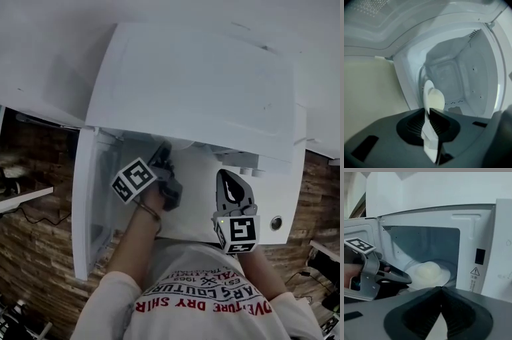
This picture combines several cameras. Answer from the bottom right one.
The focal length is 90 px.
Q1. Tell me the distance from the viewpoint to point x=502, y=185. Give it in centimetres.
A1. 20.0 centimetres.

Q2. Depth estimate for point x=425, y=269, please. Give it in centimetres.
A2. 29.1 centimetres.

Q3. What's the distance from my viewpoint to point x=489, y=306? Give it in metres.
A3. 0.062 metres.

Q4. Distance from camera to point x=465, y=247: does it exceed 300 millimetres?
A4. No.

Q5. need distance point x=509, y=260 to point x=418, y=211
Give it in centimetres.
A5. 15.2 centimetres.

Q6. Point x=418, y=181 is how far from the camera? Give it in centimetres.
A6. 45.1 centimetres.

